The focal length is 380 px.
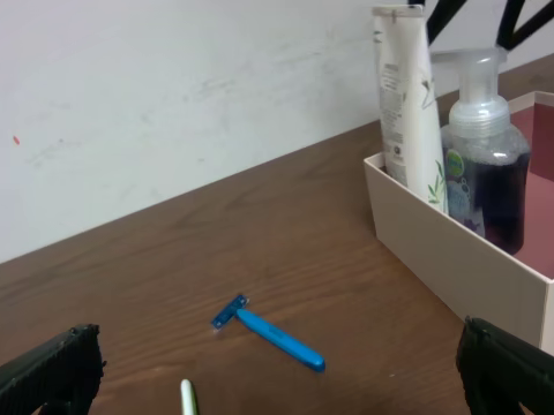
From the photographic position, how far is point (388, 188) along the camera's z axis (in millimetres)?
314

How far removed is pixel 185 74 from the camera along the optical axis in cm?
54.1

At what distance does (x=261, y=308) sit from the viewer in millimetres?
351

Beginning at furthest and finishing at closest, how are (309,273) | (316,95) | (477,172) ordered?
1. (316,95)
2. (309,273)
3. (477,172)

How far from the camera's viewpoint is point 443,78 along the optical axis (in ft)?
2.177

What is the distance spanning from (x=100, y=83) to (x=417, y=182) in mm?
443

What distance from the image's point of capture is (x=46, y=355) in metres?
0.074

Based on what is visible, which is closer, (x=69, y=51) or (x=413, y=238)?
(x=413, y=238)

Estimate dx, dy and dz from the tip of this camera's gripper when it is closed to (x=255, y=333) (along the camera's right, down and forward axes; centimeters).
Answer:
(-1.6, 7.6, 22.9)

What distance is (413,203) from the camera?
0.278 metres

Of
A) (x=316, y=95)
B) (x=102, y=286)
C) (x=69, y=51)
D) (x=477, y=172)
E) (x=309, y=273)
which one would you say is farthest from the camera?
(x=316, y=95)

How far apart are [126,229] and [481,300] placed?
0.484 metres

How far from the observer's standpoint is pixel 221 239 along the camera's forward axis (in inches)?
18.49

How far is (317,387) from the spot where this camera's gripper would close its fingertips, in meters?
0.199

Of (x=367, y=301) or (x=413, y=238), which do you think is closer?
(x=413, y=238)

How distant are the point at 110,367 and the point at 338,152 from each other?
0.423 metres

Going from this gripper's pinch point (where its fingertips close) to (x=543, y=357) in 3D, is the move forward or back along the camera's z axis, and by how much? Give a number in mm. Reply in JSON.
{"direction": "back", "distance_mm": 24}

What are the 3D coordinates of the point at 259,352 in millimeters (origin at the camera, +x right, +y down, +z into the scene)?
(-15, 119, 307)

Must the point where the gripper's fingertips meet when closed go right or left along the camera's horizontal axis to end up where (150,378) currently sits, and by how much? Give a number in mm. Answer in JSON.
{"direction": "left", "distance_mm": 105}

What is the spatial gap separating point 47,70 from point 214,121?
233mm

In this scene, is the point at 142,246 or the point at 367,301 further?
the point at 142,246

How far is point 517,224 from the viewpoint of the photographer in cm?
31.4

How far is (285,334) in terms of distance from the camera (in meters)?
0.302

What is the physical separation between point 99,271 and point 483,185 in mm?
448

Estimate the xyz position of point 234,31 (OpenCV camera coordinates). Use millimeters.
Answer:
(-61, -252, 534)

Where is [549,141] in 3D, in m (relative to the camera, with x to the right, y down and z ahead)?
(0.263, -0.064, 0.362)

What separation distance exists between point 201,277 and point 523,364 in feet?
1.219
